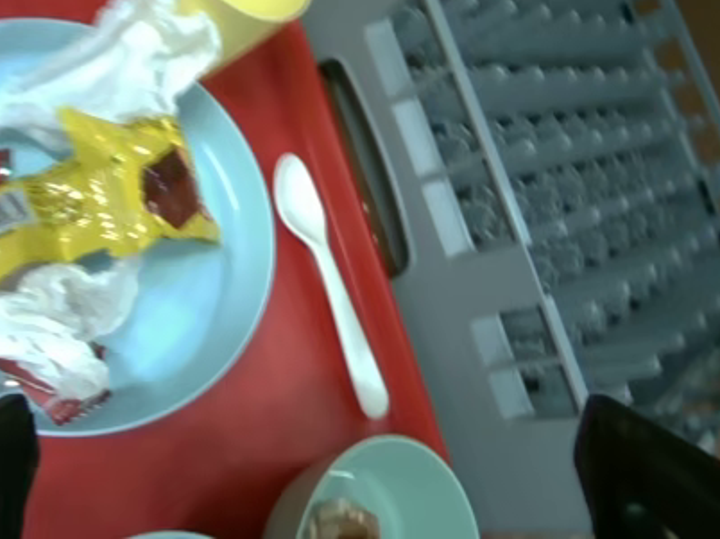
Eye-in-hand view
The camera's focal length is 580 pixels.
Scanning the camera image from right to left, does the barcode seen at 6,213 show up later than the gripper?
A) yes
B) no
A) yes
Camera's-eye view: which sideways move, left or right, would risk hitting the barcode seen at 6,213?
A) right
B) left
B) left
